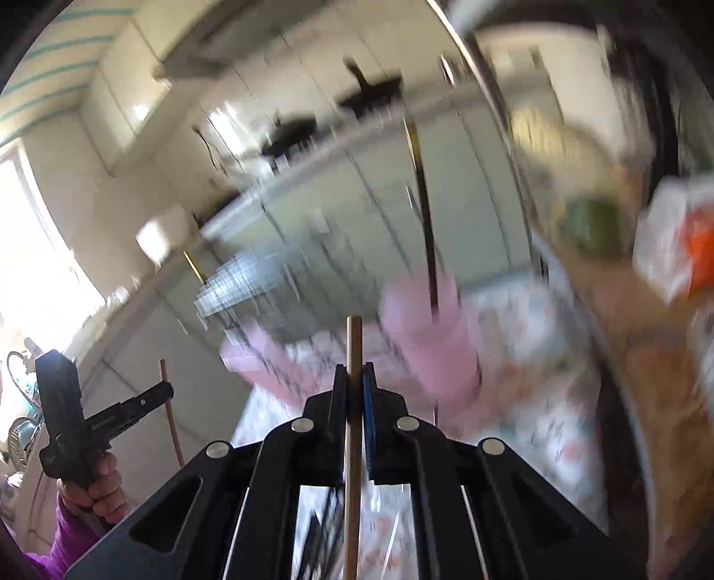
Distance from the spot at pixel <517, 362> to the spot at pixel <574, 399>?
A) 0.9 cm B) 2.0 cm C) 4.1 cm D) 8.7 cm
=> D)
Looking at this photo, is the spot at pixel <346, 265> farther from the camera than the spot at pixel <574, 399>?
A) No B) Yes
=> B)
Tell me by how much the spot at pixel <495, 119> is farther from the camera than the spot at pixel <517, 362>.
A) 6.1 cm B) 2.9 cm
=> A)
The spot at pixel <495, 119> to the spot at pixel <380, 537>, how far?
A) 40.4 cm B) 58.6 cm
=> B)
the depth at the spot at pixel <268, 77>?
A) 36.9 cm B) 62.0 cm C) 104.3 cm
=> C)
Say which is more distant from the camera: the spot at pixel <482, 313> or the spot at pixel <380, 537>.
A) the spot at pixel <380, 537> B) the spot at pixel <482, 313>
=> B)
